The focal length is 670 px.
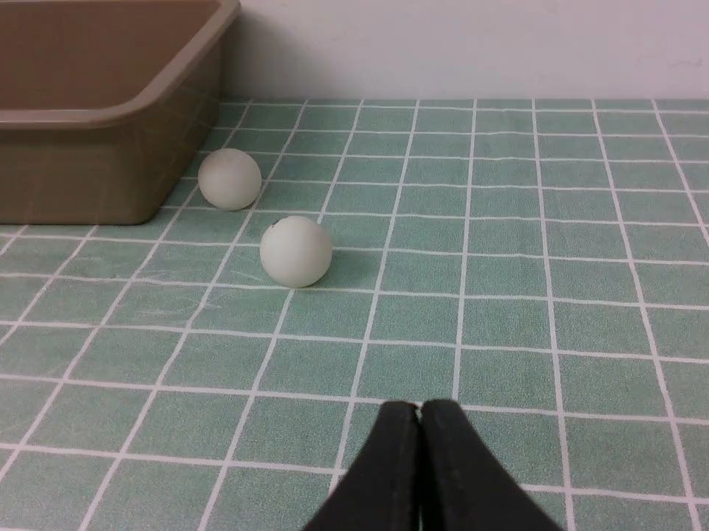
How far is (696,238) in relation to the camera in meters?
0.40

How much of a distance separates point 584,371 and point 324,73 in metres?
0.38

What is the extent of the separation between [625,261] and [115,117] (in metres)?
0.30

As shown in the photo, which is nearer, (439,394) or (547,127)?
(439,394)

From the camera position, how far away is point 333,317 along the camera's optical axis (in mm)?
372

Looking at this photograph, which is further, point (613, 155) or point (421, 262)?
point (613, 155)

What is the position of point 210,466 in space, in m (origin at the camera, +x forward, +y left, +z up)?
(0.302, 0.064, -0.090)

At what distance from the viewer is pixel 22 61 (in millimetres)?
594

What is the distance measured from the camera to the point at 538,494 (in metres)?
0.27

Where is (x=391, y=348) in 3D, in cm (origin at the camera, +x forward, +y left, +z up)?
(34.8, -1.9, -4.3)

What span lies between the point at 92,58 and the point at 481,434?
467 millimetres

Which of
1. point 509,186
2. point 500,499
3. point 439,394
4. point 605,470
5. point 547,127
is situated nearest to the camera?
point 500,499

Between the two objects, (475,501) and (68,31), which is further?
(68,31)

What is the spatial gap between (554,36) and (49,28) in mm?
414

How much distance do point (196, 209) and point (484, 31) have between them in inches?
10.81

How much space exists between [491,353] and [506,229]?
114 mm

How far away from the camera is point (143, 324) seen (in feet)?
1.26

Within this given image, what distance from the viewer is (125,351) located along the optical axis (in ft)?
1.21

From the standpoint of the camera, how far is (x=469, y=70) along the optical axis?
0.57 meters

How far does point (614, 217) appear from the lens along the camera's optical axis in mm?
424

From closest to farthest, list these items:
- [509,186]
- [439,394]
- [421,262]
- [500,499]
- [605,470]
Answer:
[500,499] → [605,470] → [439,394] → [421,262] → [509,186]

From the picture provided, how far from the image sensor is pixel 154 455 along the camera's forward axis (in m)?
0.31

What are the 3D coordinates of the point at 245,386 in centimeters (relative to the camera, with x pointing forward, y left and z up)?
(33.7, 5.4, -6.1)
